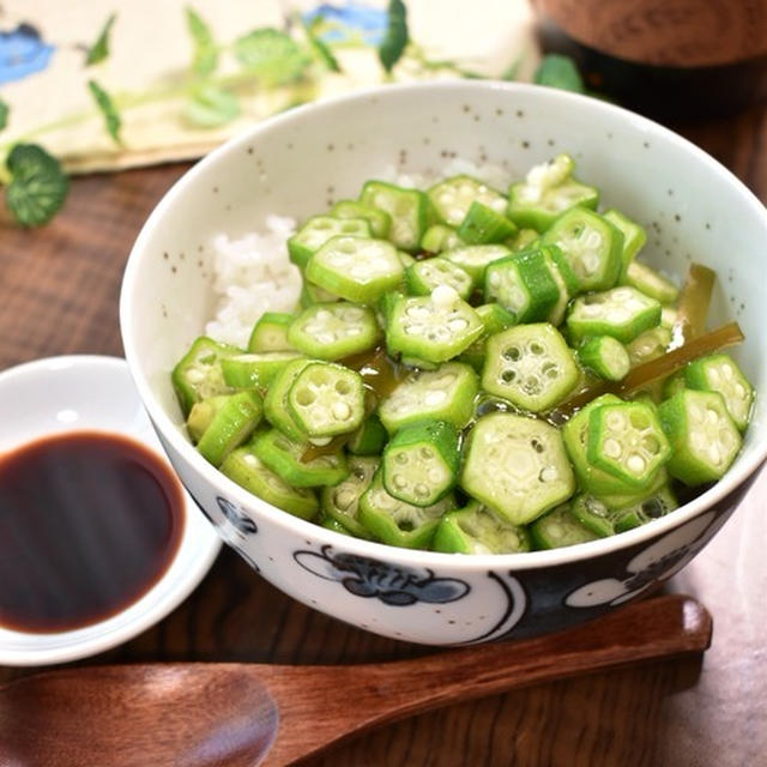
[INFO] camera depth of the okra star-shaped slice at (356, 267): 13 inches
